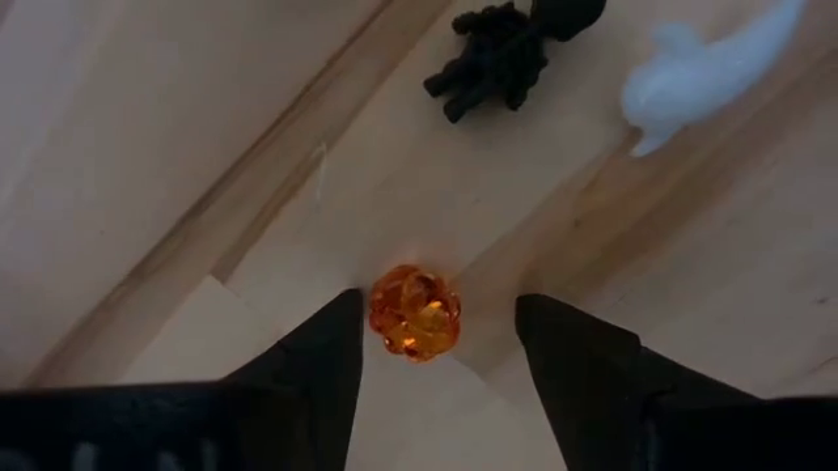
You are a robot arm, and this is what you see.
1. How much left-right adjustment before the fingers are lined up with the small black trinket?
right by 0.4 cm
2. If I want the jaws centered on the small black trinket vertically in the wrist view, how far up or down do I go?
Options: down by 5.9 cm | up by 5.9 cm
up by 5.9 cm
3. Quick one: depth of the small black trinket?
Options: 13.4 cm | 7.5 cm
7.5 cm
